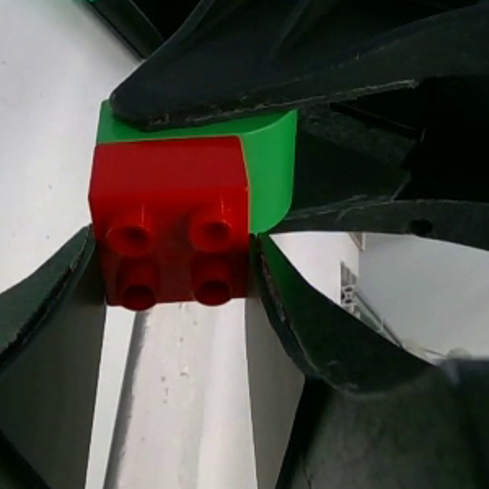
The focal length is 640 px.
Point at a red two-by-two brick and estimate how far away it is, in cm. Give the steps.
Pixel: (165, 198)
Edge pixels: (165, 141), (175, 300)
Size in the image = sqrt((175 - 165)**2 + (300 - 141)**2) = 159 px
True size ~ 3.4 cm
Distance from the camera = focal length * true size / size in the image = 640 * 3.4 / 159 = 13.7 cm
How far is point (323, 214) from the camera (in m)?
0.172
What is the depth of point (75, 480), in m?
0.109
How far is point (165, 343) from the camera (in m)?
0.606
